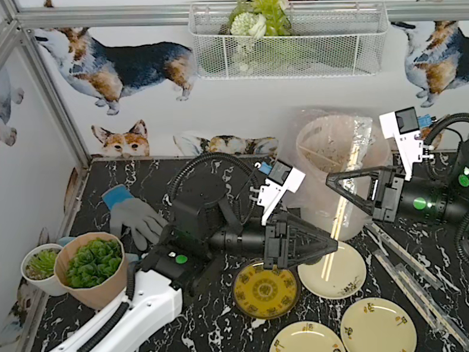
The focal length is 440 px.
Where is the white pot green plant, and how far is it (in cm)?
(38, 261), 90.1 cm
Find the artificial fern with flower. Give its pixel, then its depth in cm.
(261, 31), 83.1 cm
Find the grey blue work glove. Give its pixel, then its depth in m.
(144, 225), 1.064 m
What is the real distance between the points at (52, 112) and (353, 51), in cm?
74.8
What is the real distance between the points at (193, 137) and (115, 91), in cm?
23.7
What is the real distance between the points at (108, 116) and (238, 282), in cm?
57.1
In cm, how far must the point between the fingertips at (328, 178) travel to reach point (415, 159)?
11.8
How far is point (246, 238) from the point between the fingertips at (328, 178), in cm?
14.1
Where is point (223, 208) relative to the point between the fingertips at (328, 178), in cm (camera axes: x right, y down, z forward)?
-13.9, 3.9, -5.9
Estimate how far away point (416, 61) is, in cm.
108.0
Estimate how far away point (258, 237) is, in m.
0.613
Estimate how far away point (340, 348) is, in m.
0.880
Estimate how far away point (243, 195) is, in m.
1.158
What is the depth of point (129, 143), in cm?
125.7
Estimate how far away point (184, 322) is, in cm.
93.3
